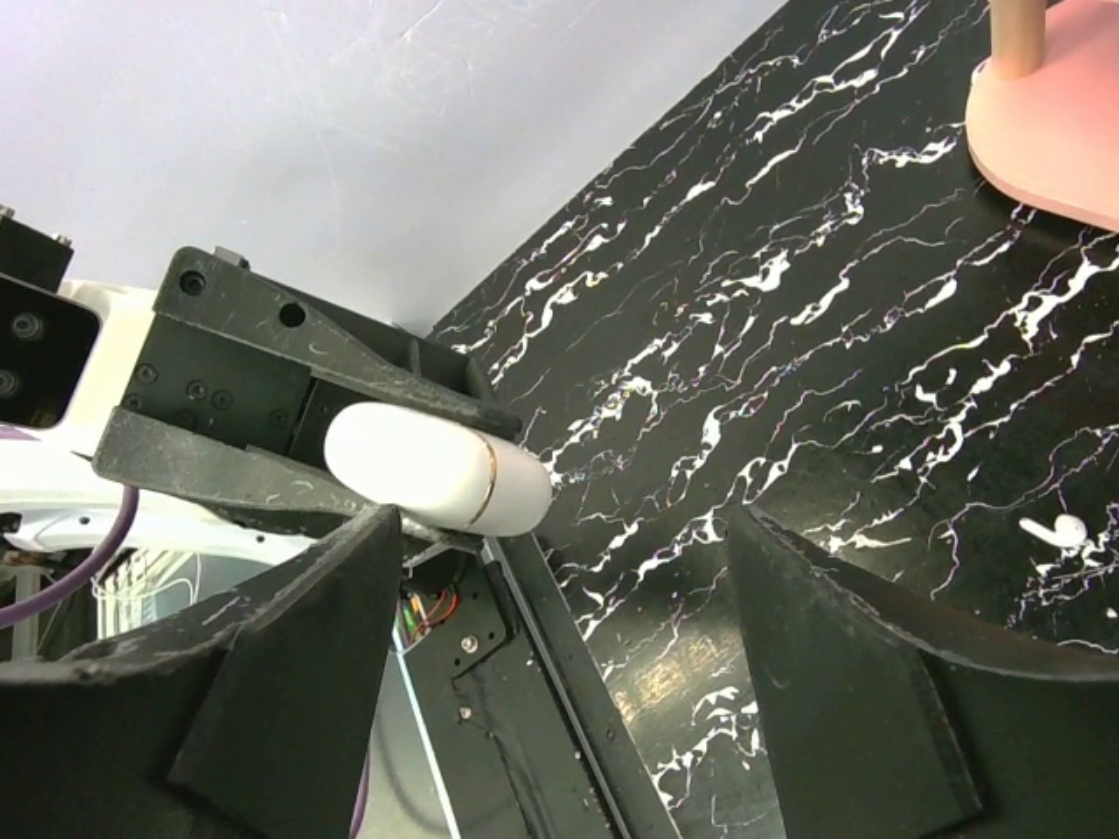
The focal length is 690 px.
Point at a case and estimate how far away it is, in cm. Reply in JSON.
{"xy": [434, 464], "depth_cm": 14.5}
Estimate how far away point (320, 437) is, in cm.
23.0
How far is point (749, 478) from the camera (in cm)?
50.7
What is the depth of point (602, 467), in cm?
57.9
